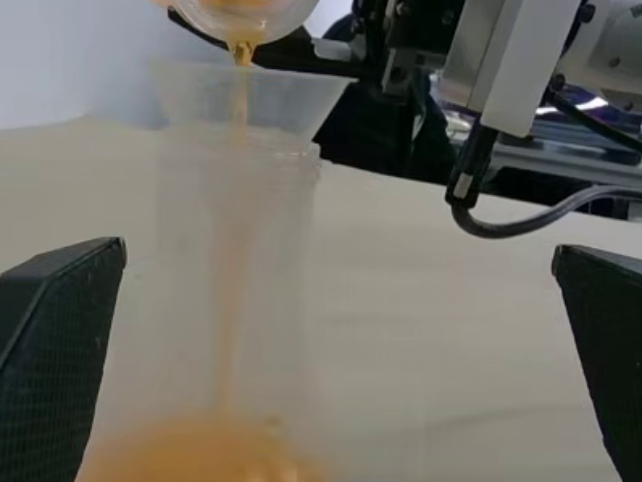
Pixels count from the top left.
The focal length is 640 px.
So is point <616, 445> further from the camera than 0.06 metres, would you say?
yes
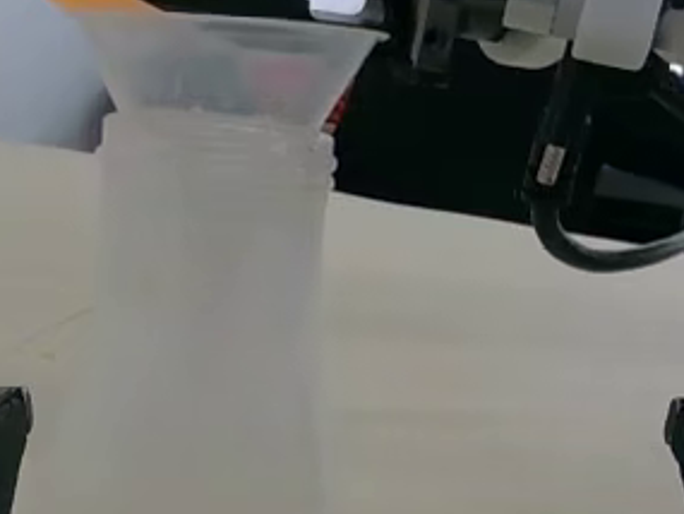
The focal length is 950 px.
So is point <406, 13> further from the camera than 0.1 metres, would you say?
yes
